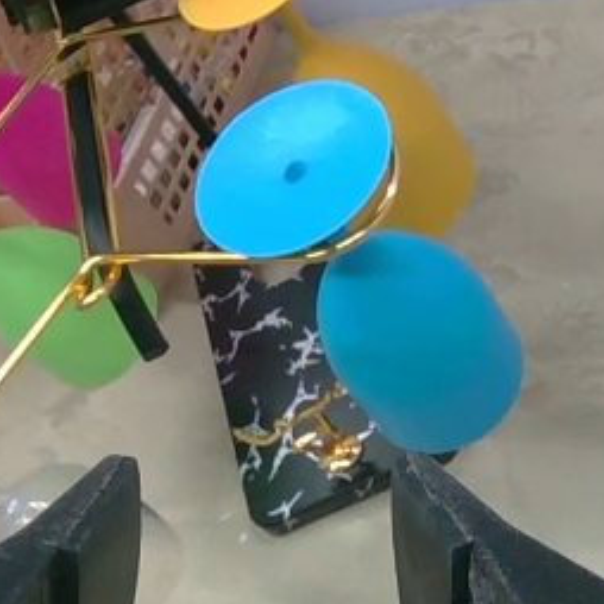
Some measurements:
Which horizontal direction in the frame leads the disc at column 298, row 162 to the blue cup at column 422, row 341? right
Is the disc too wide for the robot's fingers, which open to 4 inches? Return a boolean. False
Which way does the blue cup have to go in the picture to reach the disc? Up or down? up
